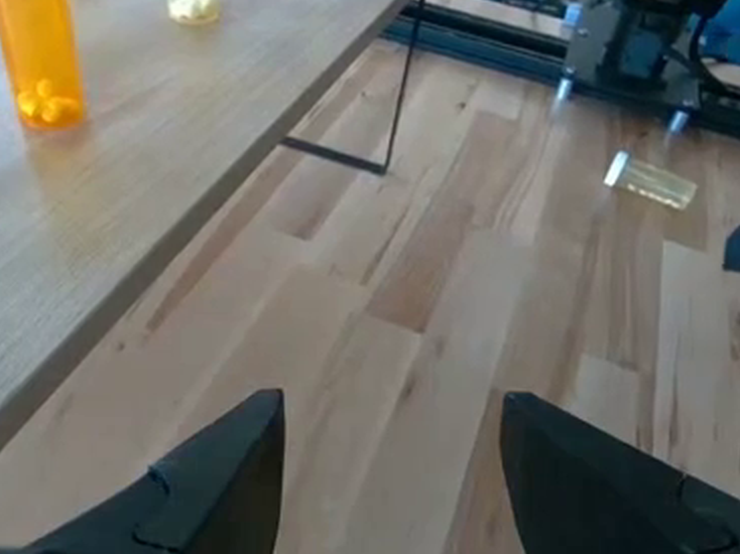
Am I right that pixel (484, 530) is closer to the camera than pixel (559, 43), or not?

yes

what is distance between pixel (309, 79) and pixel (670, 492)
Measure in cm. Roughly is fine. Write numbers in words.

twenty-four centimetres

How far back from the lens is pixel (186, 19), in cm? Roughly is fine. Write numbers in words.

thirty centimetres

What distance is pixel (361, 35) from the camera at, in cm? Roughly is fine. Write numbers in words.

thirty-two centimetres

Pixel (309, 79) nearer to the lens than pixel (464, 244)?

yes

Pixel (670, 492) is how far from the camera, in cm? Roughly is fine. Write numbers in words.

seven centimetres

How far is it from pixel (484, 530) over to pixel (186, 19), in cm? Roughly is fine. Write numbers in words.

twenty-seven centimetres

